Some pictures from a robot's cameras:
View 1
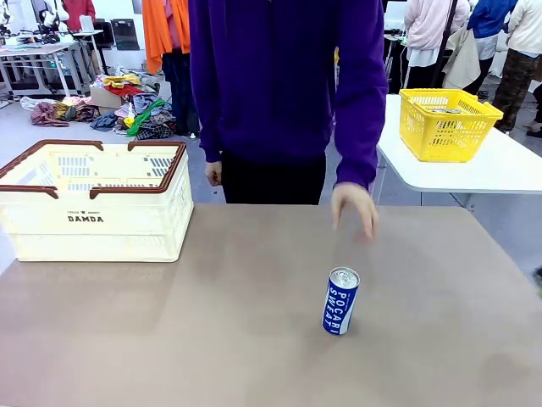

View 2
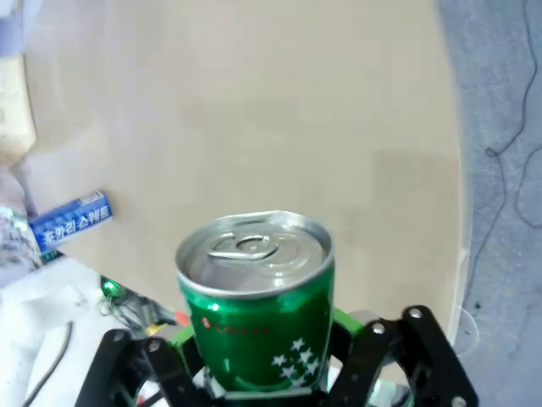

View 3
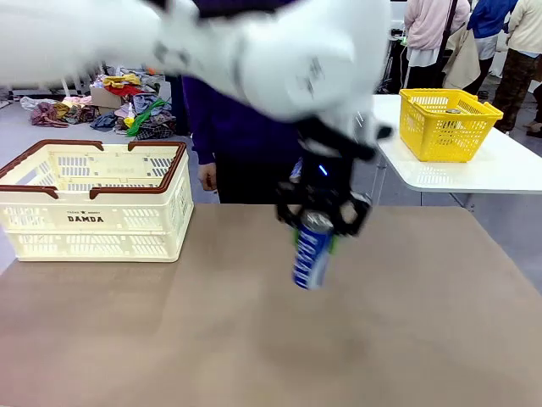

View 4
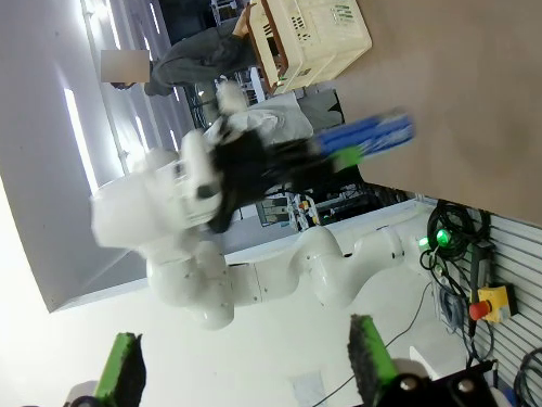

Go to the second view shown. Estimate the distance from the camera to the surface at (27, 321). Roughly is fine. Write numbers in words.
Twenty-six inches
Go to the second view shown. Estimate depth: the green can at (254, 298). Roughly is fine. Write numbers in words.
Three inches
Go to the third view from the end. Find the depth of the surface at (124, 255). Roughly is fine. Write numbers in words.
Eighteen inches
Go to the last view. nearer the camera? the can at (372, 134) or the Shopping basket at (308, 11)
The can
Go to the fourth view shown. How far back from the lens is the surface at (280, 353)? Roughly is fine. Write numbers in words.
Seventy-seven inches
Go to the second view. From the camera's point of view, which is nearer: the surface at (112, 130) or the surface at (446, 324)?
The surface at (446, 324)
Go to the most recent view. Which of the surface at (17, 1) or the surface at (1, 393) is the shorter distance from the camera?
The surface at (1, 393)
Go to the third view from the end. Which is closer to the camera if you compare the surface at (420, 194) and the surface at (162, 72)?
The surface at (420, 194)
